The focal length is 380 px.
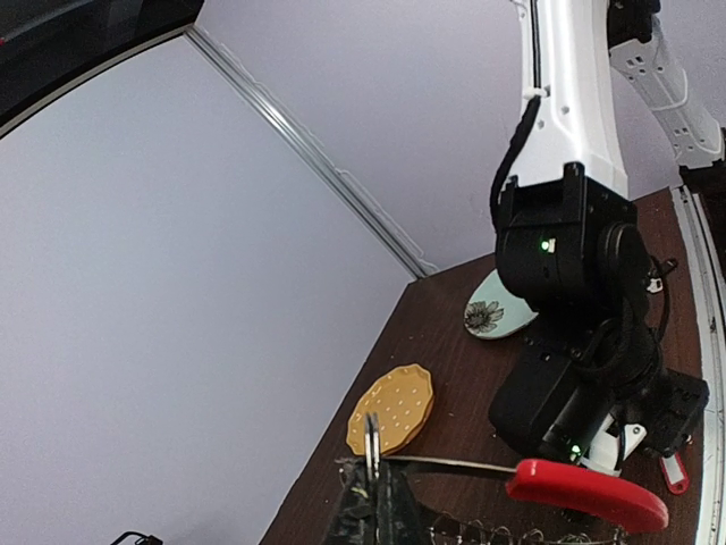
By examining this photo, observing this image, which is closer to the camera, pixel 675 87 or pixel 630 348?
pixel 630 348

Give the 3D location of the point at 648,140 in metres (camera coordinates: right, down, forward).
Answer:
(0.482, -0.252, 0.521)

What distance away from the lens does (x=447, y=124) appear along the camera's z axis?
28.68 inches

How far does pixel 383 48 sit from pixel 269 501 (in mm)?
933

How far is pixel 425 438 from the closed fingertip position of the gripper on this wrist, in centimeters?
51.2

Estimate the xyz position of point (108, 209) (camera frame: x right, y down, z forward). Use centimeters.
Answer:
(-52.3, -14.6, 61.7)

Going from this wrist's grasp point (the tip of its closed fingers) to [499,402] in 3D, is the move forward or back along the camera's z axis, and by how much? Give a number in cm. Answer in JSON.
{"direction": "forward", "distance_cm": 11.4}

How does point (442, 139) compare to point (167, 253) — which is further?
point (442, 139)

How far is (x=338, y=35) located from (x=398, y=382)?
70.9 centimetres

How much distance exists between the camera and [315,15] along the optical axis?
0.655m

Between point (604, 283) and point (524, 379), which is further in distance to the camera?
point (524, 379)

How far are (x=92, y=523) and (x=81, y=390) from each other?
0.803 ft

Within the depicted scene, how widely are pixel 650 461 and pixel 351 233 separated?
2.716ft

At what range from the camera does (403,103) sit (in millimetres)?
738

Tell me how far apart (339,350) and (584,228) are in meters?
0.743

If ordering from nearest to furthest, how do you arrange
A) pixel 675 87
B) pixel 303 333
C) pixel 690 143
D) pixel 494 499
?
pixel 675 87 < pixel 690 143 < pixel 494 499 < pixel 303 333

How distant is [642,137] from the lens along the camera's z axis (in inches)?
20.64

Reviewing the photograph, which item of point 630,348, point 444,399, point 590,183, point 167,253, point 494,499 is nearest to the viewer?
point 590,183

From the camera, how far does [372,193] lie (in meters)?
0.965

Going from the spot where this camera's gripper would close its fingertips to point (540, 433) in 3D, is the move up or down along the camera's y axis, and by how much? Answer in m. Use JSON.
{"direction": "down", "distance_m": 0.028}

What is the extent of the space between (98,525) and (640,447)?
788mm

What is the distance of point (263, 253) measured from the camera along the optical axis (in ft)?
2.661

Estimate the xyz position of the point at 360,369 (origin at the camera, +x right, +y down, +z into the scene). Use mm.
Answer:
(-33, 202, 884)

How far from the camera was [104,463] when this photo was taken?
50.5 cm

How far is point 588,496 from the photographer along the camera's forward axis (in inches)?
2.84

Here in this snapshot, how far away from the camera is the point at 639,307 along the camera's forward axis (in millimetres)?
178

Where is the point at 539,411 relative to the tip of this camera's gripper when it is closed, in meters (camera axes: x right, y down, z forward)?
(0.086, 0.015, 0.088)
